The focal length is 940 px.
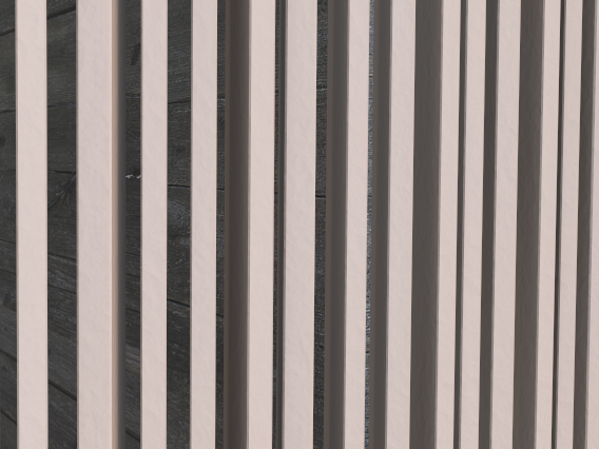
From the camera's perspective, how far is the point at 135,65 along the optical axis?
1.69 metres

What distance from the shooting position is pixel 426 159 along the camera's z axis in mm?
559

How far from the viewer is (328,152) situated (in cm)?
56

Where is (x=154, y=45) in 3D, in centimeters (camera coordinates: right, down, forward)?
(-7, -8, 43)

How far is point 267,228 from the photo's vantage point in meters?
0.47

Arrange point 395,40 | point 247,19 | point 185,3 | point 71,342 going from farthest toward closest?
1. point 71,342
2. point 185,3
3. point 395,40
4. point 247,19

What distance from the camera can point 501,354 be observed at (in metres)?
0.58

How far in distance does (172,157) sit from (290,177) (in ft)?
3.66

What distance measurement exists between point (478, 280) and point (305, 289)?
0.40 ft

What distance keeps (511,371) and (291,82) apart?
231mm

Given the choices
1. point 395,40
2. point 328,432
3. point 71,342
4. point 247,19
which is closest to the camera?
point 247,19

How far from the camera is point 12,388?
7.80 ft

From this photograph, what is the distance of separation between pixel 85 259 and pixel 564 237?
320 millimetres

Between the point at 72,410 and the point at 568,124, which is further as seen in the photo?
the point at 72,410

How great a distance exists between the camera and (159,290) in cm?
44

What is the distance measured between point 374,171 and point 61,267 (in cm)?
158

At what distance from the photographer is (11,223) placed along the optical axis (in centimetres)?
235

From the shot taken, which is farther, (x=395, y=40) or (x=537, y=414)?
(x=537, y=414)

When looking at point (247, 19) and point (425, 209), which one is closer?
point (247, 19)

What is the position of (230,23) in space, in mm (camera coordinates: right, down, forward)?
(-38, -110, 507)

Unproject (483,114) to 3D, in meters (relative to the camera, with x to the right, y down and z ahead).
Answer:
(0.11, -0.06, 0.55)

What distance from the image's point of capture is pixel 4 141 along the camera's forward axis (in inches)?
93.3

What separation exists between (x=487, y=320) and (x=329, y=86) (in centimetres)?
17
